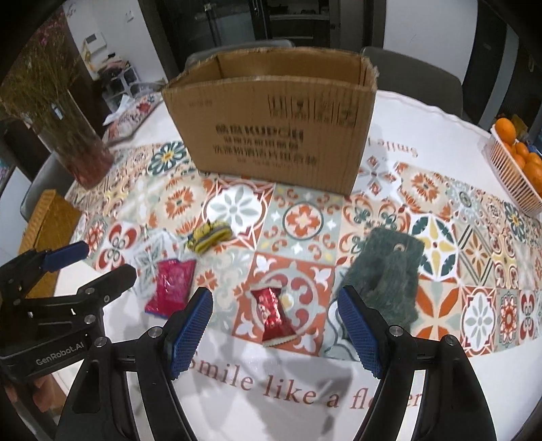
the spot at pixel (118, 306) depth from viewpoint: 0.224 m.
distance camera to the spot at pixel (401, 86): 0.399 m.
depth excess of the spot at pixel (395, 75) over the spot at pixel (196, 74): 0.166 m.
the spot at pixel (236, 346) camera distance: 0.194 m.
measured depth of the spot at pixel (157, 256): 0.253 m.
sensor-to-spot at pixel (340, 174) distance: 0.224 m.
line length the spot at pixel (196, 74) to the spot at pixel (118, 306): 0.349 m.
